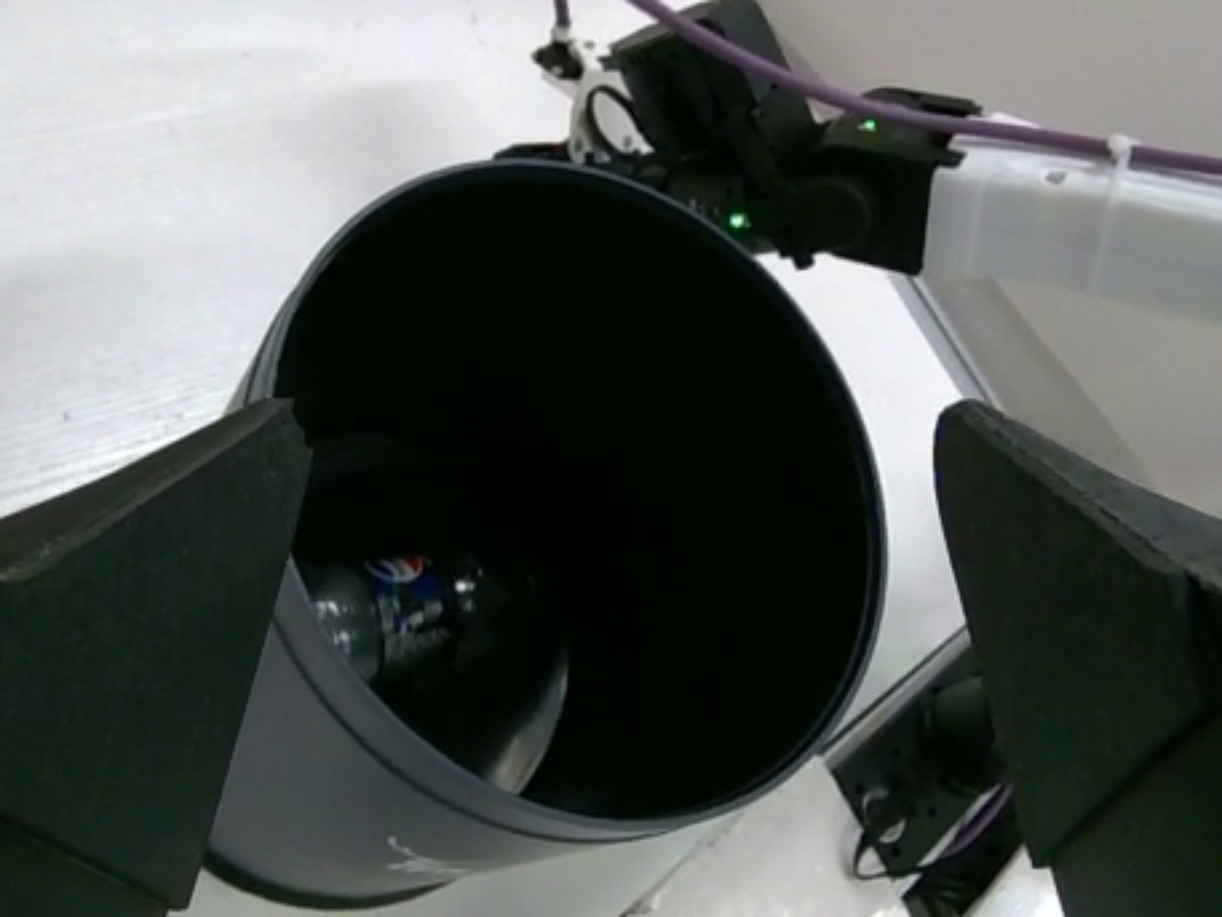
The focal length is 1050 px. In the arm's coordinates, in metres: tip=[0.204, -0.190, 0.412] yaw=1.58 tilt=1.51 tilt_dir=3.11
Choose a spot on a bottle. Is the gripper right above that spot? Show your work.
Bottle: at (397, 613)
Going straight down, the gripper lands at: (164, 823)
Error right in the image ~ 0.070 m
Error up in the image ~ 0.084 m
Image right, in the arm's axes = (cos(yaw), sin(yaw)) = (cos(1.58), sin(1.58)) = (-0.009, 1.000)
Image up, in the arm's axes = (-sin(yaw), cos(yaw)) = (-1.000, -0.009)
Move = error right * image right + error up * image up = 0.070 * (-0.009, 1.000) + 0.084 * (-1.000, -0.009) = (-0.085, 0.069) m
Goal = tip + move = (0.204, -0.190) + (-0.085, 0.069) = (0.119, -0.121) m
Distance to move = sqrt((-0.085)**2 + 0.069**2) = 0.109 m
Lined up (within 0.02 m)? 0.109 >= 0.02, so no
